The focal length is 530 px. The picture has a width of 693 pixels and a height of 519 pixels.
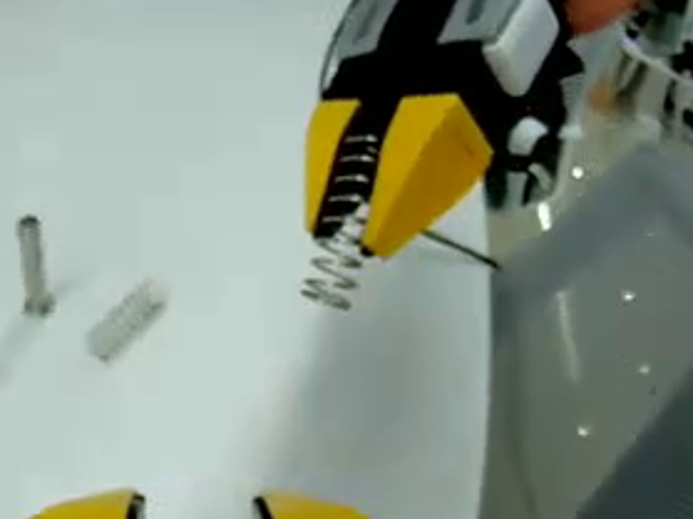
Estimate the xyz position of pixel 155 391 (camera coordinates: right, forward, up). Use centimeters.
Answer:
(-8.8, 23.3, -6.3)

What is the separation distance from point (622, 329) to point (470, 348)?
0.099 meters

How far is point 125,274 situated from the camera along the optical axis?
0.938 feet

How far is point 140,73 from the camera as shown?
1.746 feet

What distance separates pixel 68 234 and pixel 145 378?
123mm

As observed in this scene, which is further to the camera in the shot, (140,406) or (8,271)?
(8,271)

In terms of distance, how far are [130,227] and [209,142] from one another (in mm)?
144

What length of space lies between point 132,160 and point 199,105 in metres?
0.138

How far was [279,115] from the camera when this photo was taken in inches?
20.57

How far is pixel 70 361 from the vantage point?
0.228 metres

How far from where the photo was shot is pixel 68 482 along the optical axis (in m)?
0.182

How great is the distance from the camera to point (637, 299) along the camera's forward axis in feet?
0.955

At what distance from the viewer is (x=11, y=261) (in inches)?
10.32

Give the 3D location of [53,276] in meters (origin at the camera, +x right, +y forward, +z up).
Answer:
(-0.165, 0.266, -0.011)

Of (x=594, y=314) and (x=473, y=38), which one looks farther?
(x=594, y=314)

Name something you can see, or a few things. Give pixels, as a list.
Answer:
- mesh chair (676, 463)

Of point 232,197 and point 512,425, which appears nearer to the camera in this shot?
point 512,425

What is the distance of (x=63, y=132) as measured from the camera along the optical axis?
0.391 m
